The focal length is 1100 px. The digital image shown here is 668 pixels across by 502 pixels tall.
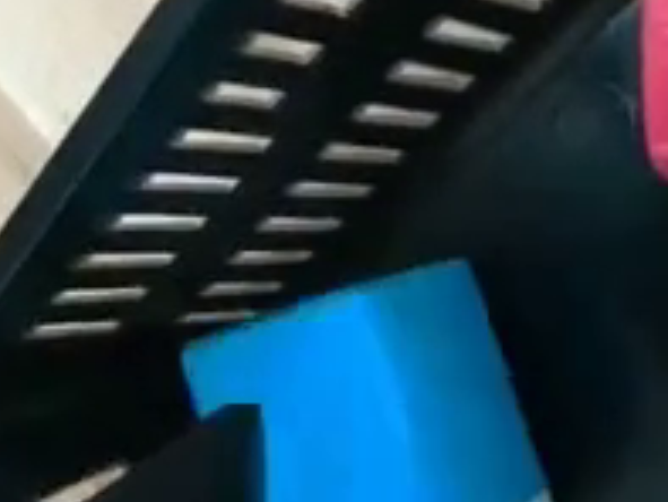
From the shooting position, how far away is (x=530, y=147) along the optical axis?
5.79 inches

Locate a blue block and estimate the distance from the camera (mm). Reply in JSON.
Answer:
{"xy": [364, 459], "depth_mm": 130}

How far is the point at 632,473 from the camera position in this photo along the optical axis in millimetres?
146

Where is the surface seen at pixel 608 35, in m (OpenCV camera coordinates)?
(0.035, -0.027, 0.139)

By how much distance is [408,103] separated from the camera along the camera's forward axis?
5.49 inches

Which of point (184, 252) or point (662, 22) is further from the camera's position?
point (184, 252)

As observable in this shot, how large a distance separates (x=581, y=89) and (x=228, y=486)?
0.255 ft

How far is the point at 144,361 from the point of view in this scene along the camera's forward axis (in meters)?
0.159

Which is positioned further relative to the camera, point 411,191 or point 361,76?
point 411,191

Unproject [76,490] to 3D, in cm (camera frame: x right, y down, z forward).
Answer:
(-3.4, 3.2, 14.9)

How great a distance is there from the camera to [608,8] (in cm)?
13.9

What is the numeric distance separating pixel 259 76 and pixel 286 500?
5.2cm

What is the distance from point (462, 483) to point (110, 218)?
51mm

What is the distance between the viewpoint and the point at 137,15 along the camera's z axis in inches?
7.27

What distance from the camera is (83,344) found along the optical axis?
0.148 m

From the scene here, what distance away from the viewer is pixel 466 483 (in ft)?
0.425

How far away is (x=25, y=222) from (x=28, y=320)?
0.017 metres

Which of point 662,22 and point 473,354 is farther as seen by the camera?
point 473,354
